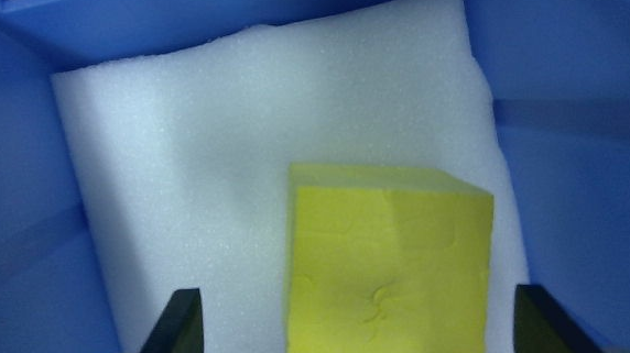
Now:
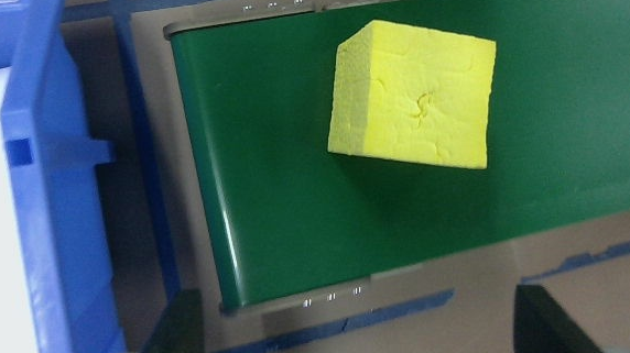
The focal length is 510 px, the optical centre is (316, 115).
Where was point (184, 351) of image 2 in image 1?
on the gripper
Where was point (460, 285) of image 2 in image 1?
out of view
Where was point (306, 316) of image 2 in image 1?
out of view
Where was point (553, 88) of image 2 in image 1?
out of view
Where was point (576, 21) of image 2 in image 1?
out of view
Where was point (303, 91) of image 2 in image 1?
out of view
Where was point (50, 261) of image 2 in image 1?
out of view
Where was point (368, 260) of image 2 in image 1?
out of view
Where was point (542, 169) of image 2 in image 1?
out of view
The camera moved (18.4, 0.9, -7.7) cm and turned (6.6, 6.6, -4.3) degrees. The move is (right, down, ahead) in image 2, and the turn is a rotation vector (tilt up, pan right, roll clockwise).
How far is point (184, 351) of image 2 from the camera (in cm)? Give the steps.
Same point in image 1: it moves with the camera, so can't triangulate
Estimated depth ≈ 12.2 cm
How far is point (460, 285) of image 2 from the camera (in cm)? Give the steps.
Same point in image 1: out of view, so can't triangulate
Estimated depth ≈ 35.2 cm
